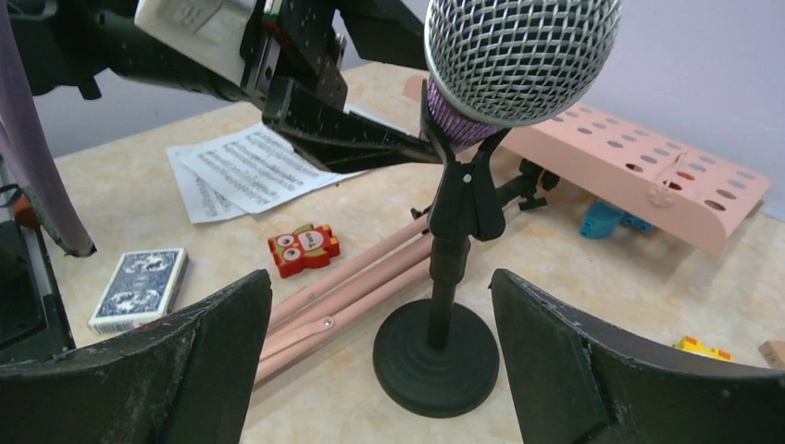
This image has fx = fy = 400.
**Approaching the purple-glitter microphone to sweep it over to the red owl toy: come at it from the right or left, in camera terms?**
right

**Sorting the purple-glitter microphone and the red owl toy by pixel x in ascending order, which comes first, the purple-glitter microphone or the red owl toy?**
the red owl toy

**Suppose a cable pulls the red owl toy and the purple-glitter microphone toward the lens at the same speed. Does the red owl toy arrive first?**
no

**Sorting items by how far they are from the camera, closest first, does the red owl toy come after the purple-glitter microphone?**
yes

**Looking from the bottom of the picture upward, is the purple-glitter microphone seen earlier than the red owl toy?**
no

